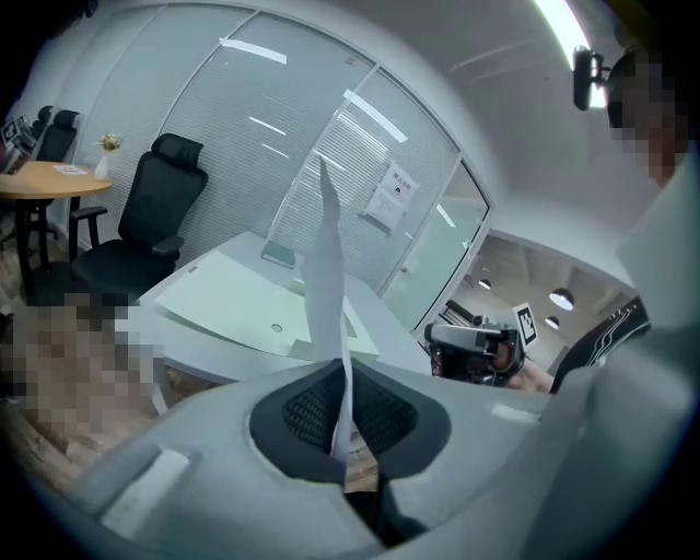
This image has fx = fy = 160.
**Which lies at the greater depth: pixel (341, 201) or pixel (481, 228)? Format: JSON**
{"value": "pixel (481, 228)"}

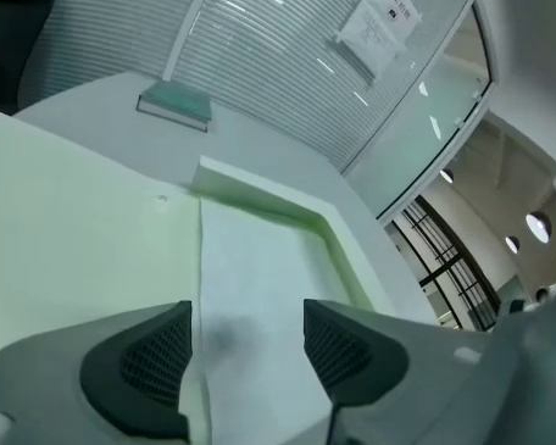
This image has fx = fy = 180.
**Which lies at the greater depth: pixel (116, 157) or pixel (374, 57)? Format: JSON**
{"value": "pixel (374, 57)"}

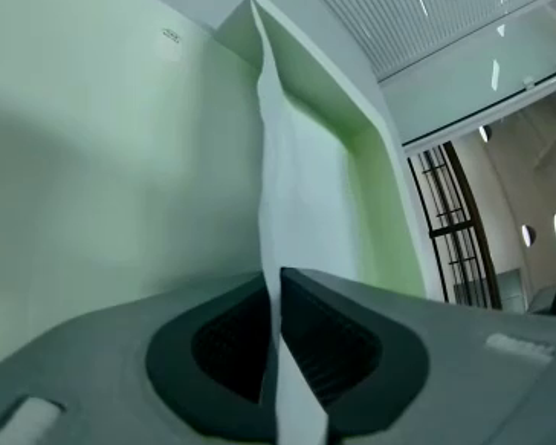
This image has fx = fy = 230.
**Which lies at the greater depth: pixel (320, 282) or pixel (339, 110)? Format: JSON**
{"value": "pixel (339, 110)"}

